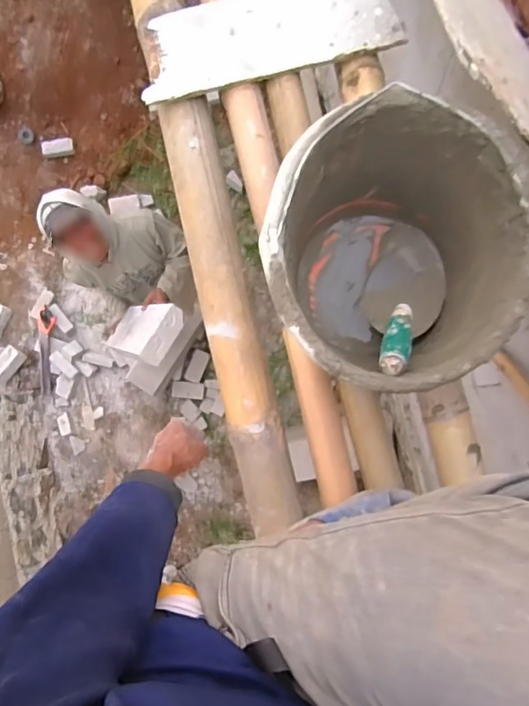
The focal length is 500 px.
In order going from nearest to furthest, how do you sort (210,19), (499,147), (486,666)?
(486,666)
(499,147)
(210,19)

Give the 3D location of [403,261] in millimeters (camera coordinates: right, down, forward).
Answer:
(182, -118, 689)

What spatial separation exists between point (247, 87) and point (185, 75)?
0.282ft

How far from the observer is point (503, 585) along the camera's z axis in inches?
10.80

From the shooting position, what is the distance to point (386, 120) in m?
0.545

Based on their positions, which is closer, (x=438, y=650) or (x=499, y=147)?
(x=438, y=650)

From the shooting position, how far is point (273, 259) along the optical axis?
19.54 inches

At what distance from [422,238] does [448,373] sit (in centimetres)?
26.3

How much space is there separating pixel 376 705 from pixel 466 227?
49.2 cm

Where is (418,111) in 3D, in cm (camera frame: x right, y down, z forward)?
(15.1, -23.7, 53.1)

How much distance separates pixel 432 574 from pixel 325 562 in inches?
3.43

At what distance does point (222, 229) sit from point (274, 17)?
0.298 metres

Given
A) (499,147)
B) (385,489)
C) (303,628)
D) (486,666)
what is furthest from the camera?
(385,489)

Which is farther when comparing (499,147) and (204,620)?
(499,147)

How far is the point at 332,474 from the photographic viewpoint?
26.17 inches

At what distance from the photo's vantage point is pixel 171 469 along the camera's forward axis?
0.624 metres

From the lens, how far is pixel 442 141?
1.804 feet

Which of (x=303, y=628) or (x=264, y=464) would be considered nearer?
(x=303, y=628)

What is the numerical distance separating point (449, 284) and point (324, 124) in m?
0.253

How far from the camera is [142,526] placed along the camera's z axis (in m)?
0.456

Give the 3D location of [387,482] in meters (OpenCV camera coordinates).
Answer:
(0.161, 0.172, 0.659)

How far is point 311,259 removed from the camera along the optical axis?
2.248ft

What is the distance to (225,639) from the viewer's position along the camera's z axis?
39.4cm
